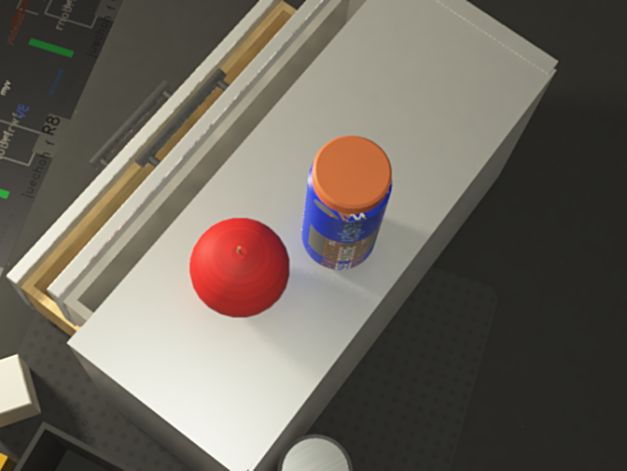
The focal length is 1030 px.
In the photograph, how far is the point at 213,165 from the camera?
0.953m

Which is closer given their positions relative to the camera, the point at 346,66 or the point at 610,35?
the point at 346,66

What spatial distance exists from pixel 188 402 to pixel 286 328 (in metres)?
0.096

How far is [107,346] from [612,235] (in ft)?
1.934

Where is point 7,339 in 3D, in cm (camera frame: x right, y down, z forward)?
(-31.0, 10.6, 105.4)

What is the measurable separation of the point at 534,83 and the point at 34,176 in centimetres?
116.0

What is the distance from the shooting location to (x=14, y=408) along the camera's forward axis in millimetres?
979

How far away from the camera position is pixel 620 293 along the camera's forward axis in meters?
1.106

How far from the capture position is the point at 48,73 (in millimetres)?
1919

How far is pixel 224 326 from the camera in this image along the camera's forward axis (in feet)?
2.702

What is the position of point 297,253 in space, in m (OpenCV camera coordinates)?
(-0.013, 0.015, 0.848)

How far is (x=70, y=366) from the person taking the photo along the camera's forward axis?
1.046 metres

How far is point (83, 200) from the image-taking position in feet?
3.258

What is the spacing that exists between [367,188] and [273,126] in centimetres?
18.8

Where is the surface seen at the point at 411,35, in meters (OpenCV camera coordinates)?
(0.088, -0.179, 0.926)

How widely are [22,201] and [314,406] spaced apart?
1.065 metres

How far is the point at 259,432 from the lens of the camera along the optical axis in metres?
0.796

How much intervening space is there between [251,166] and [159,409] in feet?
0.711

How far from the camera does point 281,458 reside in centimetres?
90.7
